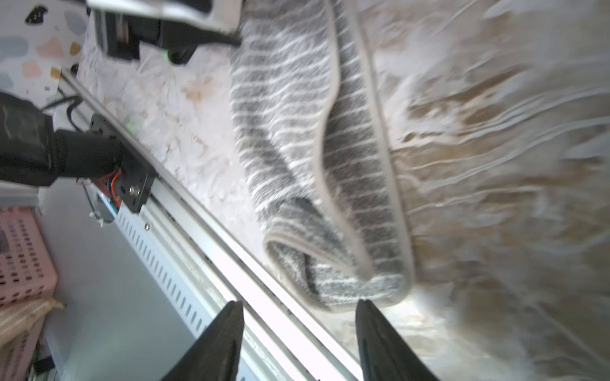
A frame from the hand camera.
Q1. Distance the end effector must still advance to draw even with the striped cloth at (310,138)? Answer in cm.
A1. about 11.3 cm

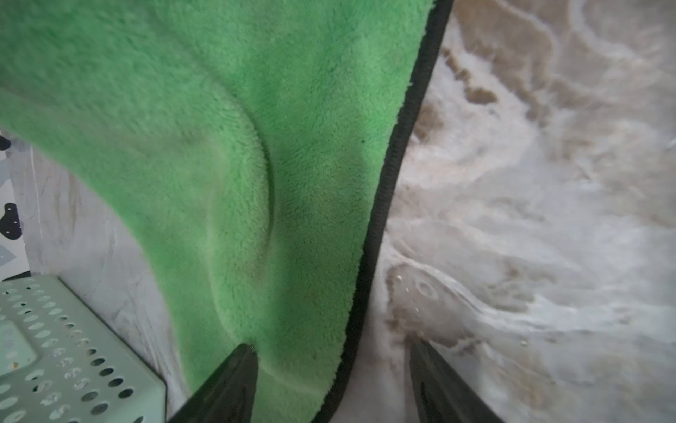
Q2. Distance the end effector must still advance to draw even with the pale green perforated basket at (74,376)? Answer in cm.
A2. about 4.8 cm

